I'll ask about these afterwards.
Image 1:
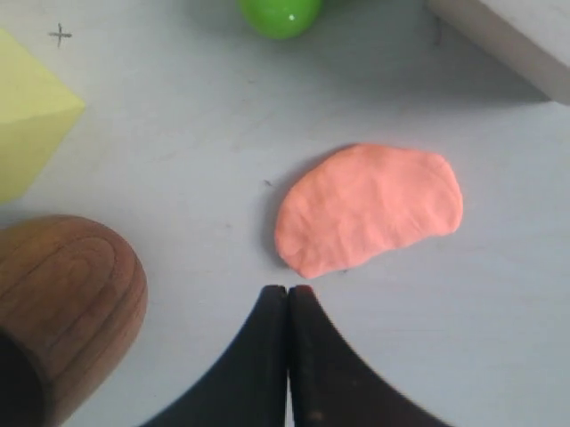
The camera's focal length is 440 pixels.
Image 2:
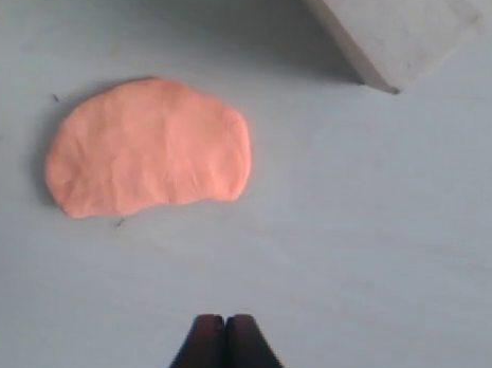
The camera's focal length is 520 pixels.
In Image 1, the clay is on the right.
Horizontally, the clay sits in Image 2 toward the left.
